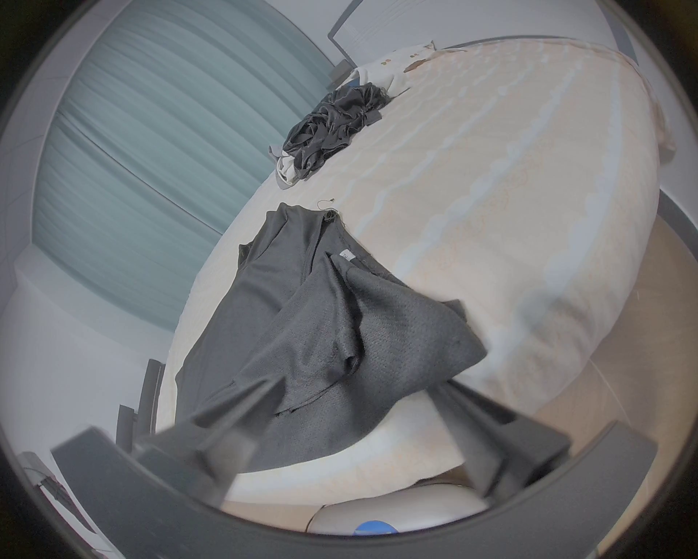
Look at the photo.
1. Checking: how far is point (498,383) from my camera right now, in mm? Answer in JSON.
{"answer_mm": 67}
2. How much more depth does point (308,273) have than point (284,425), in mm? Answer in JSON.
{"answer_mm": 83}
3. So how far away from us is point (197,176) in this picture, in mm? Answer in JSON.
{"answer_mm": 1168}
4. i need the depth for point (210,149)
Answer in mm. Answer in JSON.
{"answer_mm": 1089}
